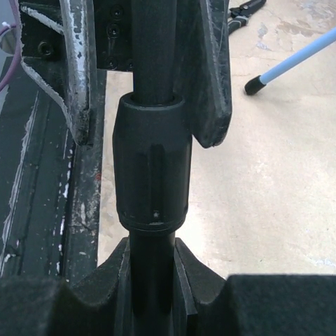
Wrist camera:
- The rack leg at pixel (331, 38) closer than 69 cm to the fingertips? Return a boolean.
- True
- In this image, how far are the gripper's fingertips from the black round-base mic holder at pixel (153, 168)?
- 6.7 cm
